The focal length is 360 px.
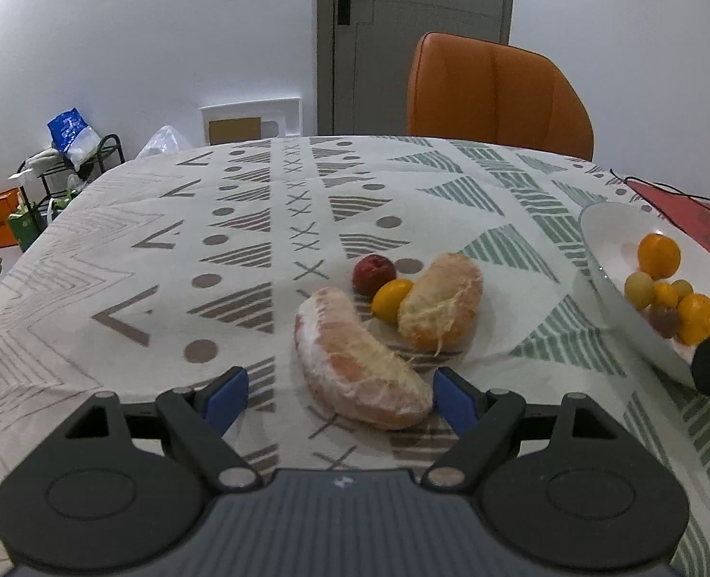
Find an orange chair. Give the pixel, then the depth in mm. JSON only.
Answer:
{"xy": [495, 94], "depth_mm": 640}

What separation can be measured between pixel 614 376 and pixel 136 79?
186.0 cm

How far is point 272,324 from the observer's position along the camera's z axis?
18.7 centimetres

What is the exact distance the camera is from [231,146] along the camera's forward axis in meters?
0.395

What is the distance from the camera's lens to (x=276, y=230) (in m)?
0.251

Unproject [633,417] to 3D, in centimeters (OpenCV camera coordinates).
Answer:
(15.4, 7.0, 14.2)

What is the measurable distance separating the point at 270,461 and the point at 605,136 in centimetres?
128.0

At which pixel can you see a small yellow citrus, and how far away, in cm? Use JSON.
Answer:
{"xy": [391, 299], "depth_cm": 18.1}

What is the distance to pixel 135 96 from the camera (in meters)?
1.255

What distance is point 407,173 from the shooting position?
0.329 meters

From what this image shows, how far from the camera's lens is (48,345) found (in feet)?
0.511

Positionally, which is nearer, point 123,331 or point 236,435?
point 236,435

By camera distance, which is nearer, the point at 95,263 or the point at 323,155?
the point at 95,263

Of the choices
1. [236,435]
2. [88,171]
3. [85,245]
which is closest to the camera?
[236,435]

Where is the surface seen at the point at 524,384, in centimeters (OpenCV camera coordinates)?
(8.6, 4.8, 16.2)

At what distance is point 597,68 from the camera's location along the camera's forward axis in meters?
0.817

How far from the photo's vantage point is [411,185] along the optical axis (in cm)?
30.9

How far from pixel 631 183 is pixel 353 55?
1.306 meters

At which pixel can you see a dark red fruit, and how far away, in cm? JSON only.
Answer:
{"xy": [373, 274], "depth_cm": 19.8}

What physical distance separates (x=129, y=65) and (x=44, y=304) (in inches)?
64.40
